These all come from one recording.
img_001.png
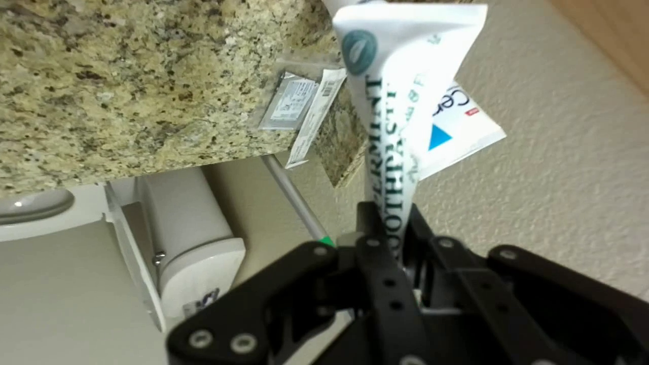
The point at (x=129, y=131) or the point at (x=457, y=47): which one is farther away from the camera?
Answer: The point at (x=129, y=131) is deeper.
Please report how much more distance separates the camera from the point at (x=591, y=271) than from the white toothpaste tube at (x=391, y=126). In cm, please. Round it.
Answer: 13 centimeters behind.
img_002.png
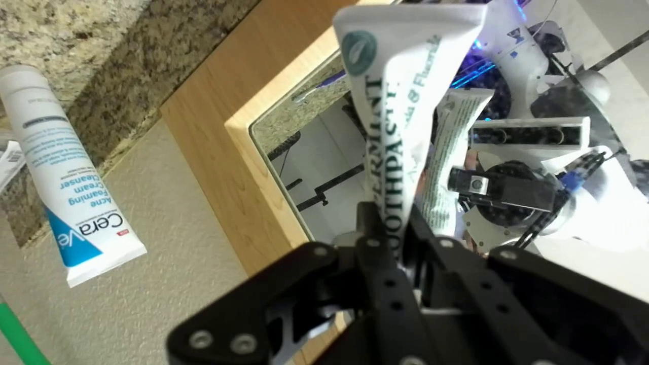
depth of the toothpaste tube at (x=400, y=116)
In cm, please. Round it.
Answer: Somewhere near 12 centimeters.
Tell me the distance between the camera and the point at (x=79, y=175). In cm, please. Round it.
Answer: Around 31 centimeters.
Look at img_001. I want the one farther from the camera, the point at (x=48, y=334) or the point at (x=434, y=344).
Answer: Farther: the point at (x=48, y=334)
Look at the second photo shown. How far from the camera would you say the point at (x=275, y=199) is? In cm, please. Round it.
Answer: Around 32 centimeters.
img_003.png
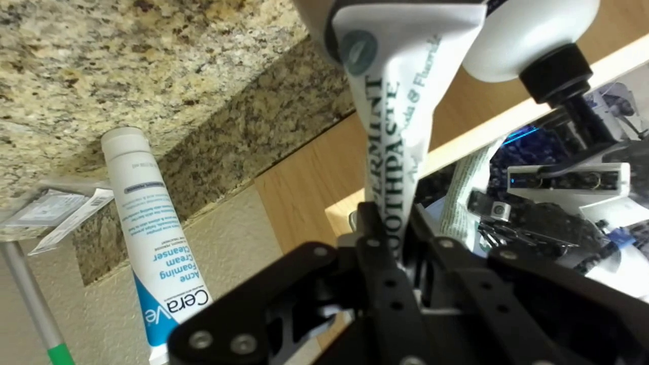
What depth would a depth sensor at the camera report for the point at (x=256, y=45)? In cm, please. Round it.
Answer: Depth: 30 centimeters.
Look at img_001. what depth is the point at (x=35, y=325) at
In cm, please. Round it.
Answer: Approximately 127 centimeters.
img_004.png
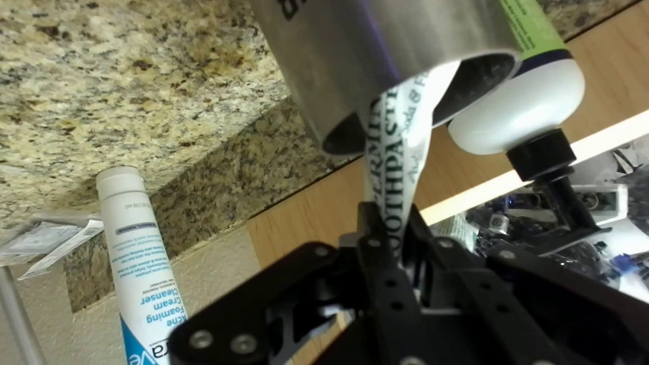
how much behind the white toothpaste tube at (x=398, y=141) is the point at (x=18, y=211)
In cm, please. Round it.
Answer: It's 22 centimeters farther away.
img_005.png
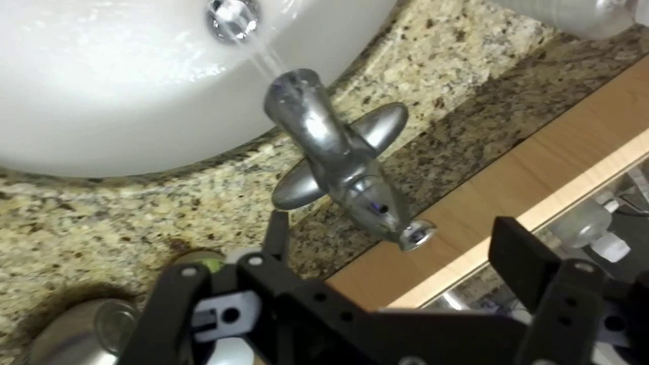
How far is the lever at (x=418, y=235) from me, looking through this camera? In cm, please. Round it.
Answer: I'd estimate 23 centimeters.
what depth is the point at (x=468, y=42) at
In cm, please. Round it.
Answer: It's about 35 centimeters away.
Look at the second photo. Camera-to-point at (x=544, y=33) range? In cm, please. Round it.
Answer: 126 centimeters or so.
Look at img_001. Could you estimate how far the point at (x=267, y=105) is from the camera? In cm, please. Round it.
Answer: Approximately 42 centimeters.
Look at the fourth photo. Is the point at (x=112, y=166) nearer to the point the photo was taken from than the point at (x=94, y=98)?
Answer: no
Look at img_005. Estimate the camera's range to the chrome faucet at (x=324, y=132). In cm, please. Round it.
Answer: About 25 centimeters from the camera.
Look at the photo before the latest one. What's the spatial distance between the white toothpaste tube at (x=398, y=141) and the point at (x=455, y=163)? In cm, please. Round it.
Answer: That's roughly 15 centimeters.
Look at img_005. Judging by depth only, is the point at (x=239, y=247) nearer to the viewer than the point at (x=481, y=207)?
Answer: no
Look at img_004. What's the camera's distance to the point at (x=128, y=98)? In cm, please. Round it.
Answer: Depth: 25 centimeters.
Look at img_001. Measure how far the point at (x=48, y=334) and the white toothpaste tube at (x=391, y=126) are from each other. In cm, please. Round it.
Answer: They're about 158 centimeters apart.
